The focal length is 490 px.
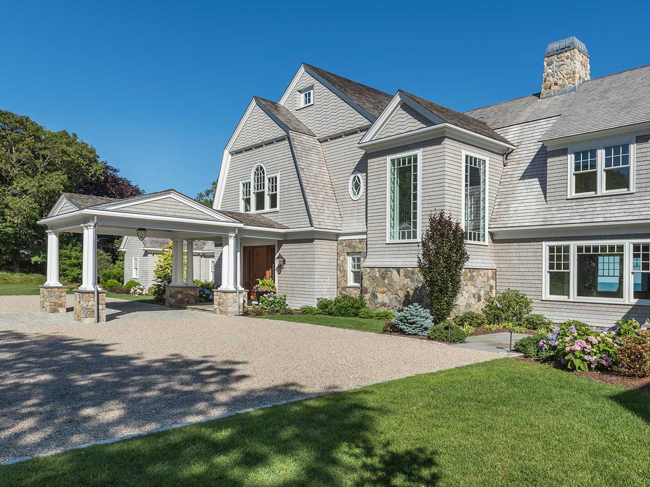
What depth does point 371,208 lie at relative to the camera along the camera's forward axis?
1607cm

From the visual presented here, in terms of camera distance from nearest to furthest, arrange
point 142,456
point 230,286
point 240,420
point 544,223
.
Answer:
1. point 142,456
2. point 240,420
3. point 544,223
4. point 230,286

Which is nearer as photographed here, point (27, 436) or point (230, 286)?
point (27, 436)

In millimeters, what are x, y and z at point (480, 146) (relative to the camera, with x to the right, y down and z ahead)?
(4751, -2969, 14871)

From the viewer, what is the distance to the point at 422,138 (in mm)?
14443

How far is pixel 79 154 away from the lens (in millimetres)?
36966

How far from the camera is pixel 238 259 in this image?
17.0 m

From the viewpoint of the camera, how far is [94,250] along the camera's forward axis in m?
13.8

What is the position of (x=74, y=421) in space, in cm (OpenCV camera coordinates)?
(-271, 192, 537)

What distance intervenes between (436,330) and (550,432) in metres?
6.24

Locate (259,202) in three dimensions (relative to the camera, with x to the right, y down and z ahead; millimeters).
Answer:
(-2619, -1656, 19889)

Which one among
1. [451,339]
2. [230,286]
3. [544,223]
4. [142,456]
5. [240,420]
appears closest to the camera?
[142,456]

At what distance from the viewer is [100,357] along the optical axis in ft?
30.0

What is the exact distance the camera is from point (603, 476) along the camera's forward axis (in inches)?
158

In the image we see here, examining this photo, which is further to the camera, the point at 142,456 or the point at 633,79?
the point at 633,79

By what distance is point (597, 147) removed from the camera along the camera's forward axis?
12982 mm

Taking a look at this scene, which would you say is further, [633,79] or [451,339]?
[633,79]

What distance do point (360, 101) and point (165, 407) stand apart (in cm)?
1477

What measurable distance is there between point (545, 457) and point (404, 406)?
180 cm

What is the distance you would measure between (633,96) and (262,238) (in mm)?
12776

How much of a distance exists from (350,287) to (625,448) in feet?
42.5

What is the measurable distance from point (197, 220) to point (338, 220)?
16.8ft

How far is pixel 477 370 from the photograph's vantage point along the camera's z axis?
7.75 m
